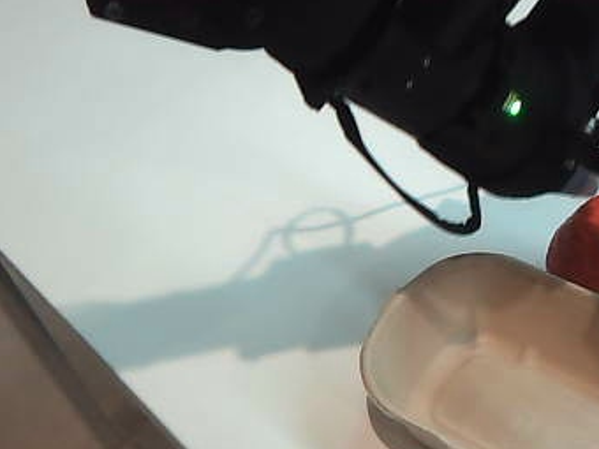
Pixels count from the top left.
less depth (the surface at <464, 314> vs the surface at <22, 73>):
The surface at <464, 314>.
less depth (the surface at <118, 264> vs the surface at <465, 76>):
The surface at <465, 76>.
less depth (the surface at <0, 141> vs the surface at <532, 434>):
The surface at <532, 434>.
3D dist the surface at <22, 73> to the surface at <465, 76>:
19.9 inches.
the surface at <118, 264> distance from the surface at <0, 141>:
7.2 inches.
